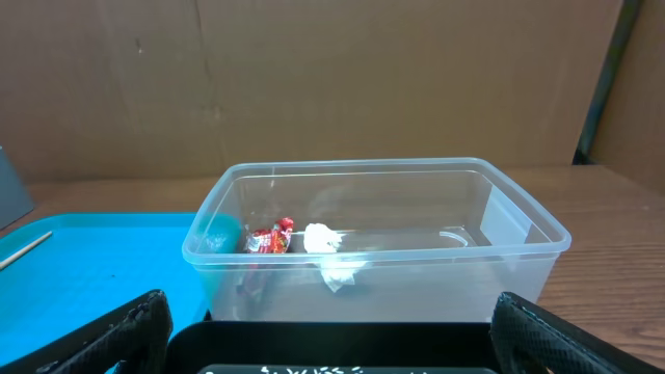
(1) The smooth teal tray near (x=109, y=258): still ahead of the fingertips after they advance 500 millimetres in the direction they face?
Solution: Nope
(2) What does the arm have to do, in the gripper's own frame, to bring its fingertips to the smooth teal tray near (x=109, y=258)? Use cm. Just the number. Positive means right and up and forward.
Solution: -27.1, -17.9, 26.1
